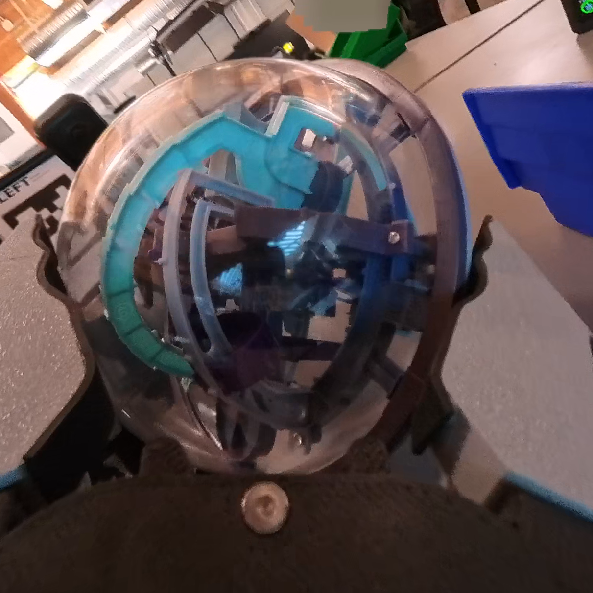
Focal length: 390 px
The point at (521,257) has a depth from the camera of 0.108 metres.
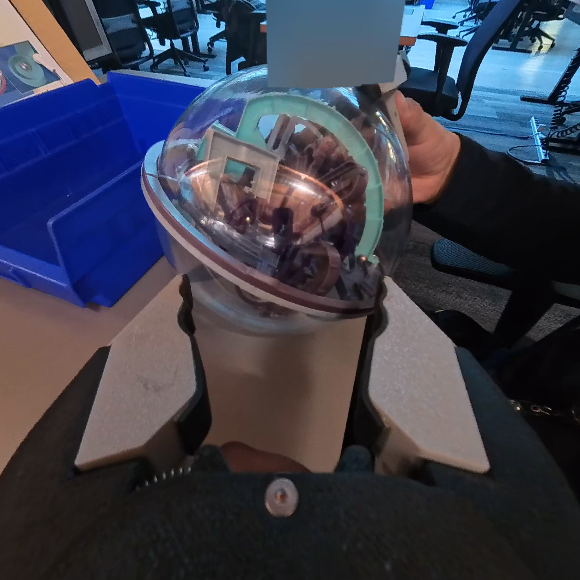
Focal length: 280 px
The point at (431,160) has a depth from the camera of 0.252 metres.
